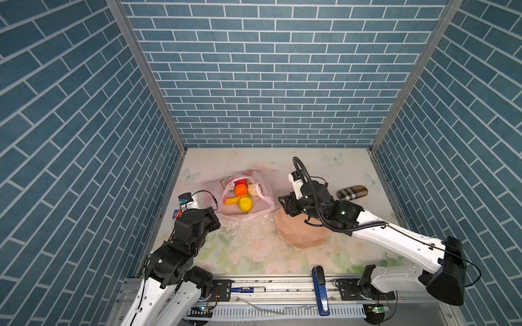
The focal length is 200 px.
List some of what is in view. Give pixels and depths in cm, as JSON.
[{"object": "blue stapler", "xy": [319, 273], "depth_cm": 75.1}, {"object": "plaid glasses case", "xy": [351, 192], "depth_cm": 99.2}]
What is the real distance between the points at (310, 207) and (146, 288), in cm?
43.7
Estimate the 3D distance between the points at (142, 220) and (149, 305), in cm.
54.9
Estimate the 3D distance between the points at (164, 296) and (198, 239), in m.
0.140
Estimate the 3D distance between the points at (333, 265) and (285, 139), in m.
0.716
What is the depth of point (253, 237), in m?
0.885
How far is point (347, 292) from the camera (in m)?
0.747
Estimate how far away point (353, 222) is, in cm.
50.5
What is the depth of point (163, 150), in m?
1.058
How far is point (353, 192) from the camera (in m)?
0.997
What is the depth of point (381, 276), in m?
0.611
